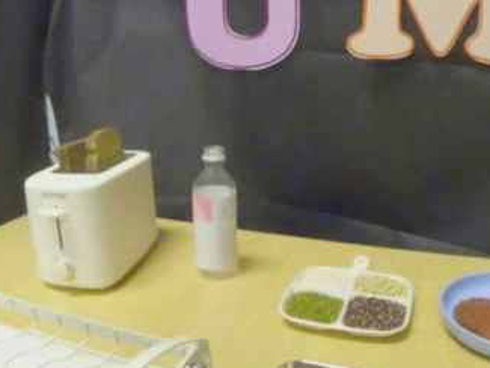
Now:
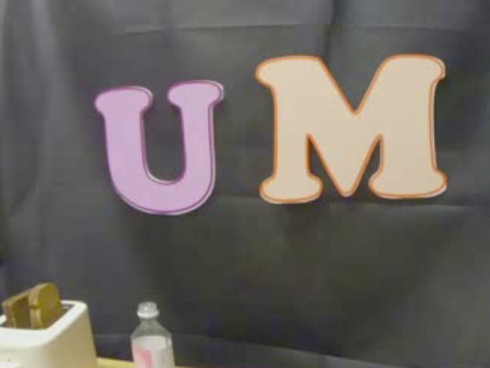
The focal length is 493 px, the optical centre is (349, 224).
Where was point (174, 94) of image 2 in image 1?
out of view
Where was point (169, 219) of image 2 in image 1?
[247, 75]
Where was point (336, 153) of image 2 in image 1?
[431, 11]
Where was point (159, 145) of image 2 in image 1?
[240, 0]
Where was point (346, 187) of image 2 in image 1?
[439, 47]
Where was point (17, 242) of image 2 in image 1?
[86, 101]
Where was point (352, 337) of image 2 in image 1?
[433, 214]
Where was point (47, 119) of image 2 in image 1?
out of view
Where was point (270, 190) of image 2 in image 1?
[358, 44]
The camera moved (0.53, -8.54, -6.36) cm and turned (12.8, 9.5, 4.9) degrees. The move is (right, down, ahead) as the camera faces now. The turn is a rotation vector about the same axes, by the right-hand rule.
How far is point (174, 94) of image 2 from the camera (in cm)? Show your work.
Match in image 1: out of view, so can't triangulate
Depth ~ 95.9 cm
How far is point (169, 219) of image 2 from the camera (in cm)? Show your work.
Match in image 1: (247, 75)
Lens distortion: too large to triangulate
Depth ~ 98.1 cm
